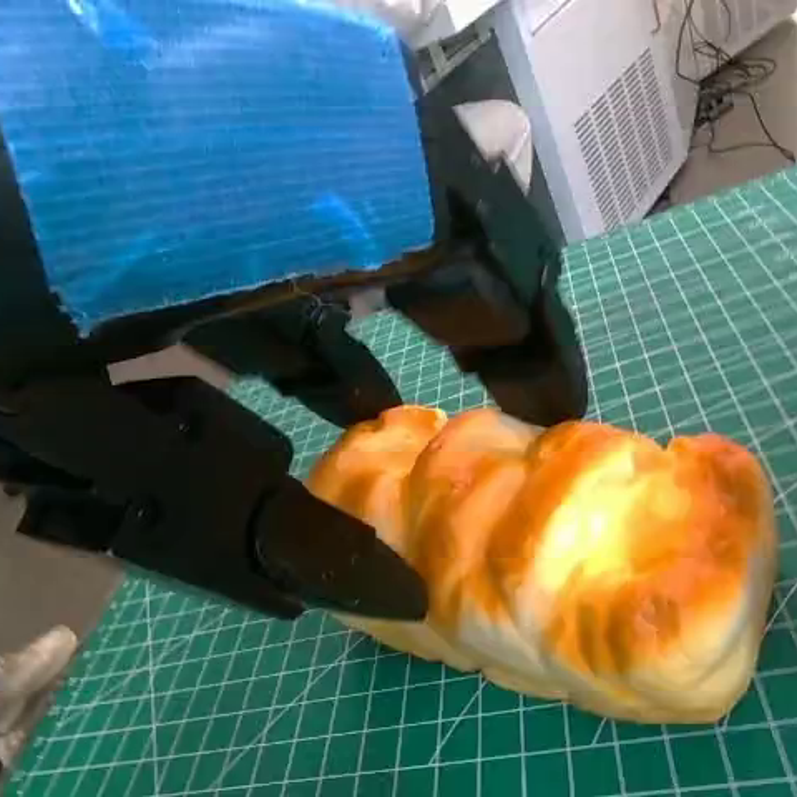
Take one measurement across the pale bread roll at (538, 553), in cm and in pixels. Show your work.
Real size ≈ 5.9 cm
Edge pixels: (522, 690), (553, 428)
Apparent size = √((553 − 522)² + (690 − 428)²) = 264 px
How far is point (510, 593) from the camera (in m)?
0.129
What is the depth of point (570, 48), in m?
1.456
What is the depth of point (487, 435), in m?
0.157
